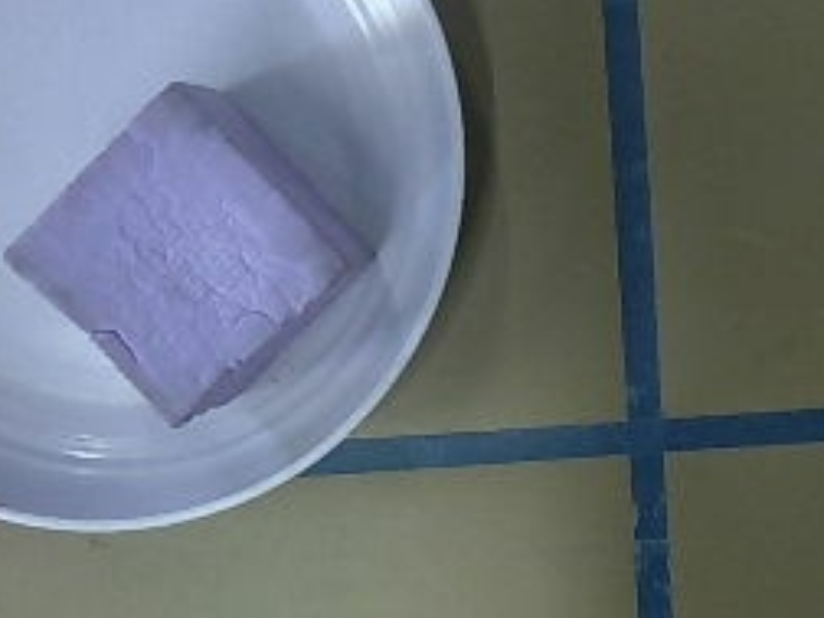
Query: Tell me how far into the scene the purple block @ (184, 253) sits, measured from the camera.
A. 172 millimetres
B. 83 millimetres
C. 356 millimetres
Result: C
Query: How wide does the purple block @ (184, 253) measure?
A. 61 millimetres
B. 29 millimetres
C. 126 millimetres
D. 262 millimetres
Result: A
